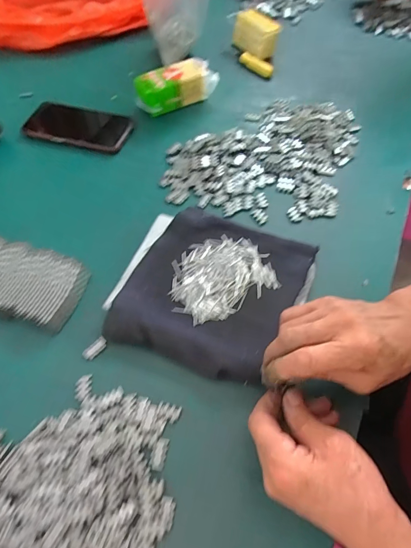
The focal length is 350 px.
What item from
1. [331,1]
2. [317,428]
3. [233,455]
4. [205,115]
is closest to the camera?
[317,428]

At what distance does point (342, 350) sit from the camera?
0.857 feet

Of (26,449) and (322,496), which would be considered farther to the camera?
(26,449)

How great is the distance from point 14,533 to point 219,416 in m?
0.182

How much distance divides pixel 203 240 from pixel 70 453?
250 mm

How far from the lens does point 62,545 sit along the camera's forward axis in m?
0.270

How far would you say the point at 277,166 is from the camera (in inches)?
19.00

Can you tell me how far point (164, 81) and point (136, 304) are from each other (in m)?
0.335

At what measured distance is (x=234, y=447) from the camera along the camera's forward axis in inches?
12.42

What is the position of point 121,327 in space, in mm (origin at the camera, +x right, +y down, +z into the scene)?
(-86, 55, 365)

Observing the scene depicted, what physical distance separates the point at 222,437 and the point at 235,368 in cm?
6.2

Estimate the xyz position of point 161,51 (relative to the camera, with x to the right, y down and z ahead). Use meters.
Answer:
(-0.074, -0.374, 0.596)

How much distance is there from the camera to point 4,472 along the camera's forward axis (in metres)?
0.304

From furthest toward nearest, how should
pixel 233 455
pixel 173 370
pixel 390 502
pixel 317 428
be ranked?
pixel 173 370
pixel 233 455
pixel 317 428
pixel 390 502

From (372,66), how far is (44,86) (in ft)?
1.803

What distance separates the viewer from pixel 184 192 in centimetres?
46.9

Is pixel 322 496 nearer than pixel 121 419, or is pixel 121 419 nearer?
pixel 322 496

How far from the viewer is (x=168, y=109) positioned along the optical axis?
21.45 inches

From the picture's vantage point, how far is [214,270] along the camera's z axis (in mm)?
392

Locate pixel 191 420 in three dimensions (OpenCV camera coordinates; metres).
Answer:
(-0.013, 0.135, 0.327)

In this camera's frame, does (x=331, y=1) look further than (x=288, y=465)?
Yes

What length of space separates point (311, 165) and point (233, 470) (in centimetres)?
38.0

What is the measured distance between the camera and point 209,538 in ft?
0.934
